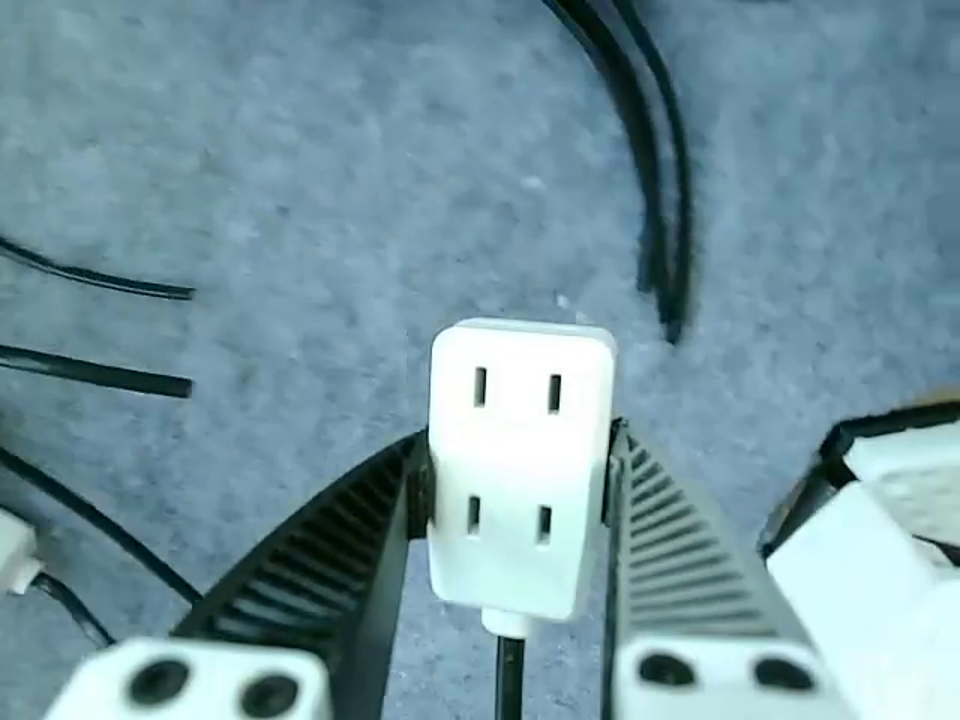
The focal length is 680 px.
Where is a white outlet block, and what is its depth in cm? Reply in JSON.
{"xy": [521, 374], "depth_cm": 11.7}
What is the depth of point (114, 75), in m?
0.186
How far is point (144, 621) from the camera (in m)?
0.265
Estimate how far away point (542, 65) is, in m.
0.180
